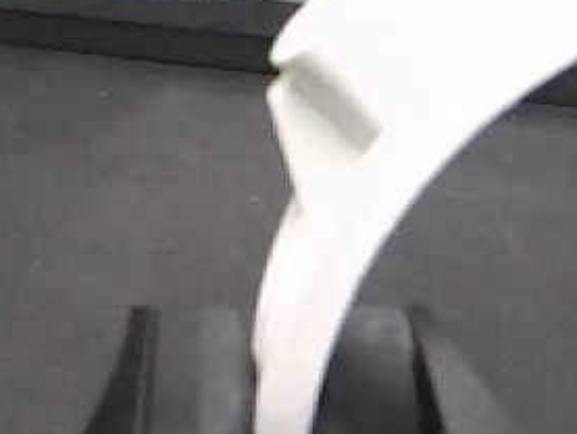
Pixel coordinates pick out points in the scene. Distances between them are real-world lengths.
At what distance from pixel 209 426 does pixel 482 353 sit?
56.5 cm

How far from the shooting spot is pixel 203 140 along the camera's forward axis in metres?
0.85

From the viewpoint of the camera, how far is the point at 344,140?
0.10m

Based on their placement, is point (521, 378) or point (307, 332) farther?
point (521, 378)

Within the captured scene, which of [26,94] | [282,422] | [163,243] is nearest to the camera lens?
[282,422]

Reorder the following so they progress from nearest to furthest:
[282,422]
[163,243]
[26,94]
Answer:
[282,422] → [163,243] → [26,94]

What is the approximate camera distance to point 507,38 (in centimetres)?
9.2

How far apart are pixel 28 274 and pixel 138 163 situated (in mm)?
154

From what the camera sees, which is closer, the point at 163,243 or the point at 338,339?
the point at 338,339

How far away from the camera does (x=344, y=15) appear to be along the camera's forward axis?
105mm

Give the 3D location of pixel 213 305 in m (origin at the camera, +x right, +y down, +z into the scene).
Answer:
(-0.048, 0.056, 0.670)

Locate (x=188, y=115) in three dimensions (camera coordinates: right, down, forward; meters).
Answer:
(-0.086, -0.087, 0.887)

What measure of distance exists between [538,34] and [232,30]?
0.86 meters

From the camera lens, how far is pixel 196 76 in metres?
0.95

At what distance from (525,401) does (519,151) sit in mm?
291

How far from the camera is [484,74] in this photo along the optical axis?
3.60 inches

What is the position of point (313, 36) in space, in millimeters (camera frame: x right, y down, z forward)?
(3, -19, 105)

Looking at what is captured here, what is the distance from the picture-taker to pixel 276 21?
0.91 metres

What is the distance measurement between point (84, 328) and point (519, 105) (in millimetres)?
452

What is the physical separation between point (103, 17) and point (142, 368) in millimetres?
892

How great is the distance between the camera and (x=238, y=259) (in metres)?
0.72

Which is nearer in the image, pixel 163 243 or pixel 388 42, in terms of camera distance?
pixel 388 42

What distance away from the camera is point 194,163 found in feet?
2.69
